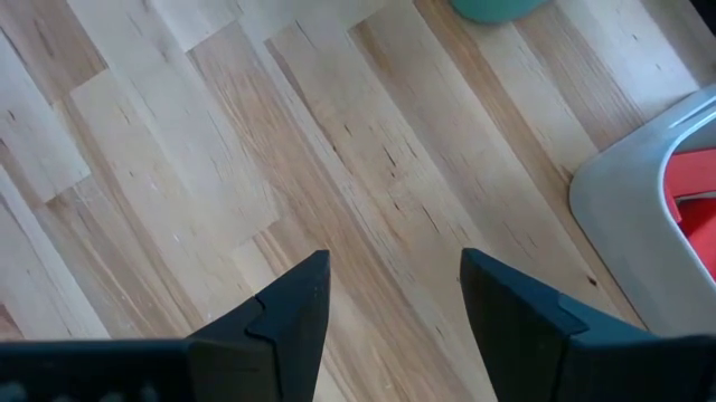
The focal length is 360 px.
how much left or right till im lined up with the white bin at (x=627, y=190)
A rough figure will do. Right: 106 mm
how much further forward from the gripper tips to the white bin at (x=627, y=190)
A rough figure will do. 56 mm
